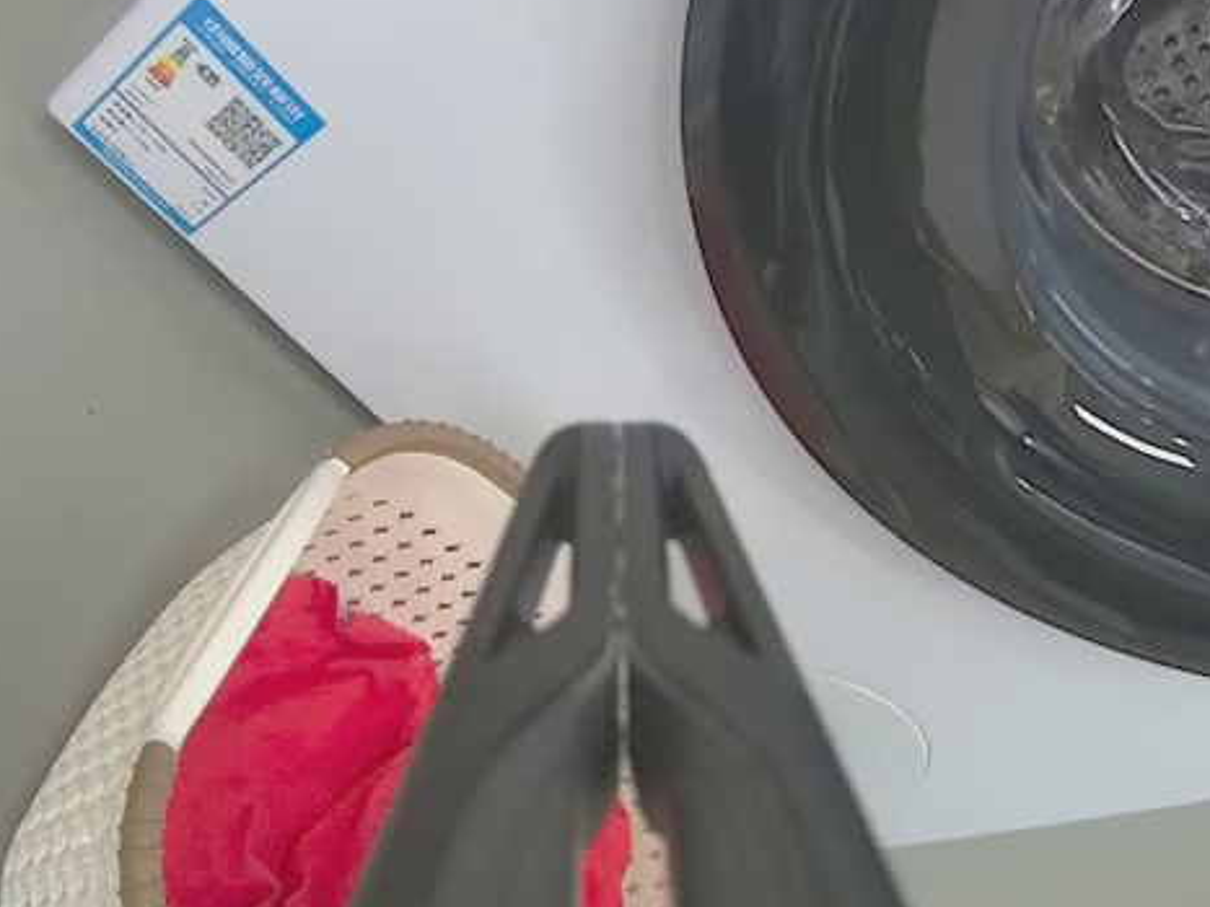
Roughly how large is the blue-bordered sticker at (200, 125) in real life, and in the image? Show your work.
True size ≈ 7.1 cm
Edge pixels: (134, 59), (255, 180)
Size in pixels = √((255 - 134)² + (180 - 59)²) = 171 px
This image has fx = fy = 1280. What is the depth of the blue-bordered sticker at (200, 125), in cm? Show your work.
Distance from the camera = focal length · true size / size in pixels = 1280 · 7.1 / 171 = 53.1 cm
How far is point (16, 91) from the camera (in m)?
0.57
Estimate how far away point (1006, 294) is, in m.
0.50
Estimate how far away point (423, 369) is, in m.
0.62
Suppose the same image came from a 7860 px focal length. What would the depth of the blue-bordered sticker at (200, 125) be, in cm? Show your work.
Distance from the camera = focal length · true size / size in pixels = 7860 · 7.1 / 171 = 326.4 cm
